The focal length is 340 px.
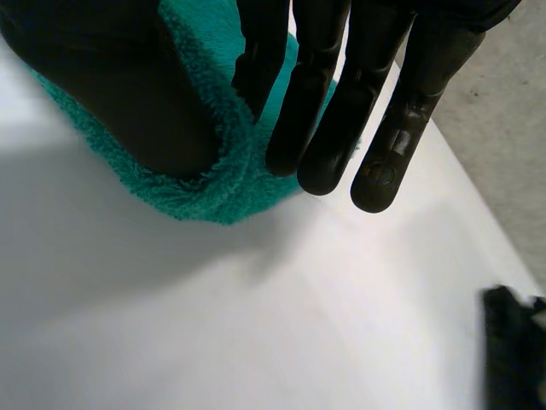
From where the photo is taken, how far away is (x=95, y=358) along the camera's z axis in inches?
4.08

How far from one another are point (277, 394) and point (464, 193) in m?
0.488

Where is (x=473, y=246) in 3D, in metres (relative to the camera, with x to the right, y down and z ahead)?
(0.255, 0.055, 0.418)

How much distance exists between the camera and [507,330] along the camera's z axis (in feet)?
0.955

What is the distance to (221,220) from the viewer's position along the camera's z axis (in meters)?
0.159

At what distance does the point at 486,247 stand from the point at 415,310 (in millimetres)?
288

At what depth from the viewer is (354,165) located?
28.7 cm

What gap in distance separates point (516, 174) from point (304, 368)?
58.2 cm

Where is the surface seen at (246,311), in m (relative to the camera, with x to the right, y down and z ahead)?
(-0.011, 0.048, 0.148)

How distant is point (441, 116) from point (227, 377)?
620mm

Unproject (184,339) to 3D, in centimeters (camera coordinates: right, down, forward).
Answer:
(-3.2, 5.1, 12.5)

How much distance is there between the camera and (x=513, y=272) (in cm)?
50.4

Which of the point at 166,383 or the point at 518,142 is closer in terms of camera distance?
the point at 166,383

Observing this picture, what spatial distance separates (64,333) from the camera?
0.331ft

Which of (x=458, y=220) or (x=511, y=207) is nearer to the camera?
(x=458, y=220)

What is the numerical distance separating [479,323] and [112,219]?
0.339m

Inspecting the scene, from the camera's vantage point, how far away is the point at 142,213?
0.446ft

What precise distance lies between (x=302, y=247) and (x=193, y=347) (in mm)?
88

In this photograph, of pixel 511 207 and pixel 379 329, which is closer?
pixel 379 329

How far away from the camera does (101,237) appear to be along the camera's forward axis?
121mm

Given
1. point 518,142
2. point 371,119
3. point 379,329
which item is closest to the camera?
point 379,329

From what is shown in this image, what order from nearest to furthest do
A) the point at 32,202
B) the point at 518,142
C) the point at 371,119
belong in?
the point at 32,202
the point at 371,119
the point at 518,142

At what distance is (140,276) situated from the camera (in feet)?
0.408
